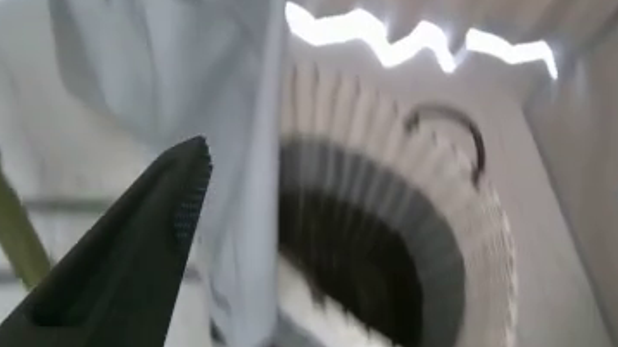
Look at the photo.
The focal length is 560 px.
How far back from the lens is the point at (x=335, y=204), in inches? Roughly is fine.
44
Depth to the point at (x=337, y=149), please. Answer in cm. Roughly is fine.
101
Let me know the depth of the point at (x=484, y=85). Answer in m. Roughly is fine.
1.66
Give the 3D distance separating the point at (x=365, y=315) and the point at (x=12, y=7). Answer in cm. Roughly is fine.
107
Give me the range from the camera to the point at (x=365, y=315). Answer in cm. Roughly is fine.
114
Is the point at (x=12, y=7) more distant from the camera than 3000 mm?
no
